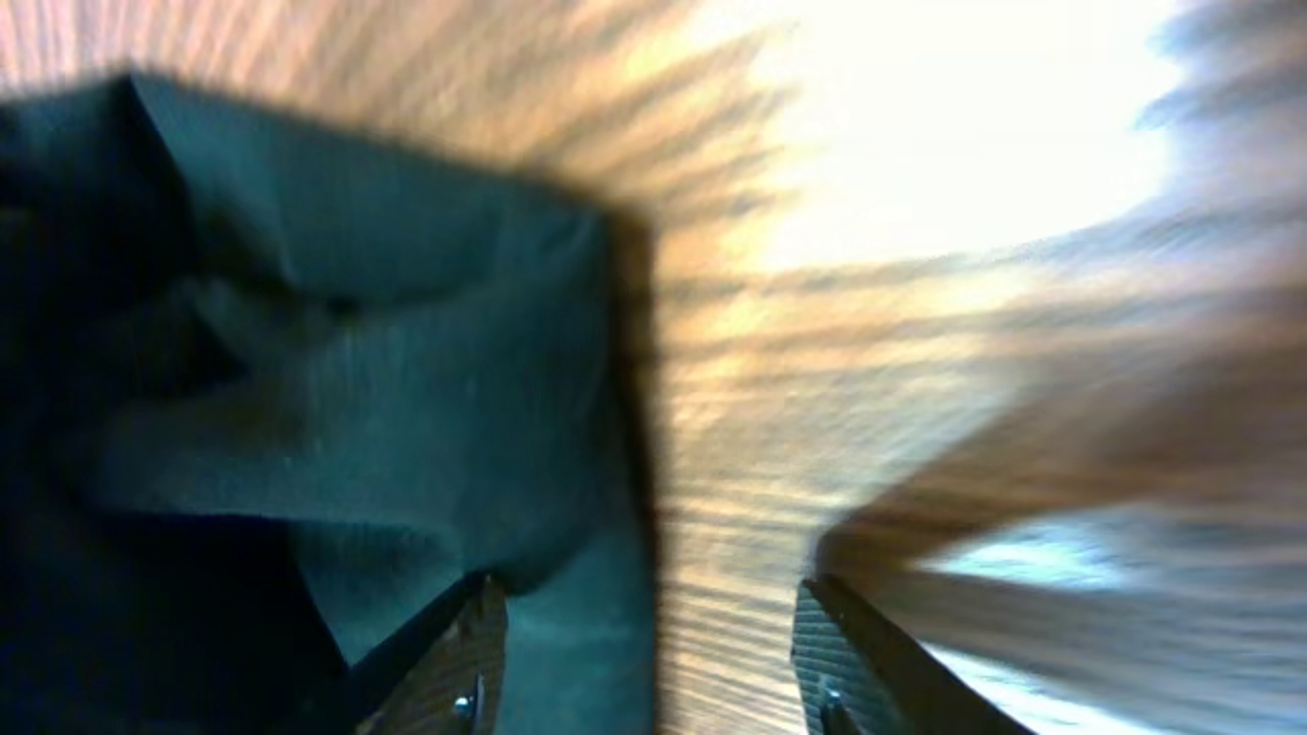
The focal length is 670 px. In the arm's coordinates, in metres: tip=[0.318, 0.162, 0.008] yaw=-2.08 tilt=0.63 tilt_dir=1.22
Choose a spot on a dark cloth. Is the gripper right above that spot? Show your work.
Dark cloth: pixel (311, 421)
Going straight down, the gripper lands at: (714, 532)
Offset right in the picture ≈ -0.062 m
Offset up in the picture ≈ 0.013 m
Picture right, in the arm's axes = (cos(yaw), sin(yaw)) = (cos(-2.08), sin(-2.08)) = (-0.487, -0.873)
Picture up, in the arm's axes = (-sin(yaw), cos(yaw)) = (0.873, -0.487)
Move = offset right * picture right + offset up * picture up = -0.062 * (-0.487, -0.873) + 0.013 * (0.873, -0.487) = (0.042, 0.048) m
New position = tip + move = (0.318, 0.162) + (0.042, 0.048) = (0.360, 0.210) m
Length of the move = sqrt(0.042^2 + 0.048^2) = 0.064 m
Lined up (within 0.02 m)? 0.064 >= 0.02, so no
